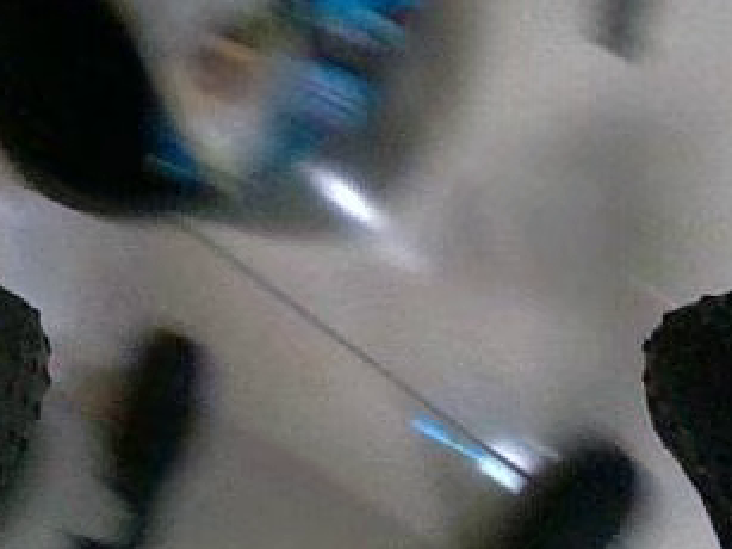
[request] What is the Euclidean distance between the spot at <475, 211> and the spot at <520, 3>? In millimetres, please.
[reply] about 136 mm
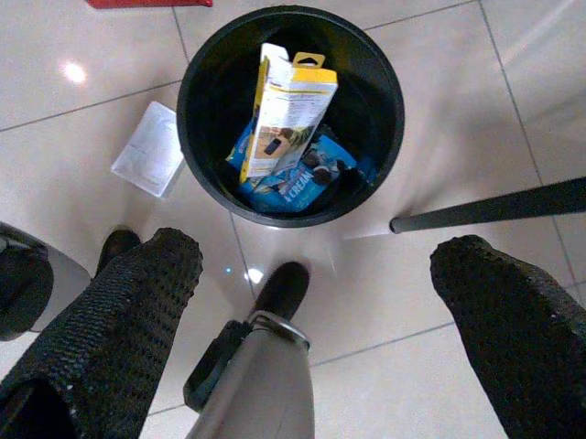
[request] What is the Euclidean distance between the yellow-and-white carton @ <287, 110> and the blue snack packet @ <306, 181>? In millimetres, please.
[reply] about 126 mm
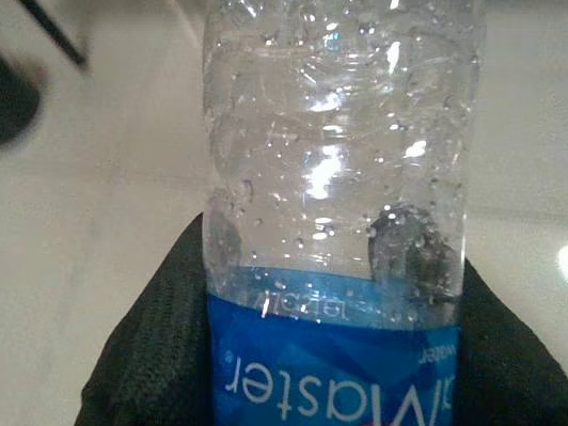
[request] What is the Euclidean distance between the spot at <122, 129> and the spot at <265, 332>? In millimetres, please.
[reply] about 905 mm
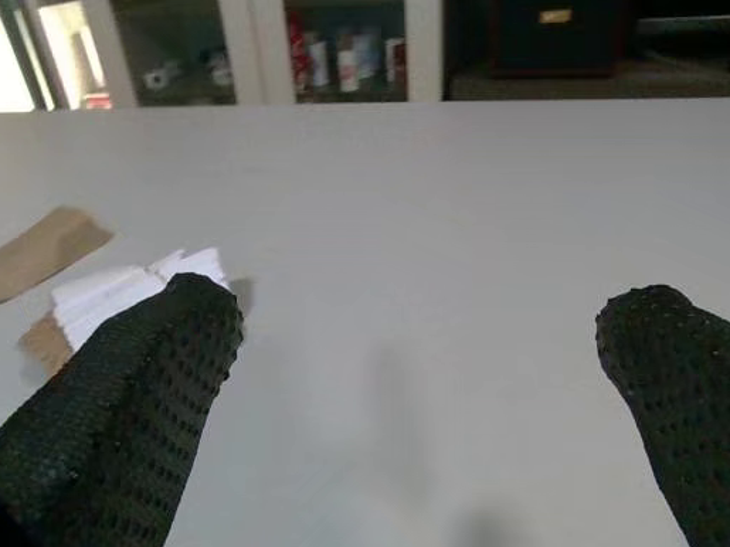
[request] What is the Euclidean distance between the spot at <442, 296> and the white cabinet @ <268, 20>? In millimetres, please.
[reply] about 878 mm
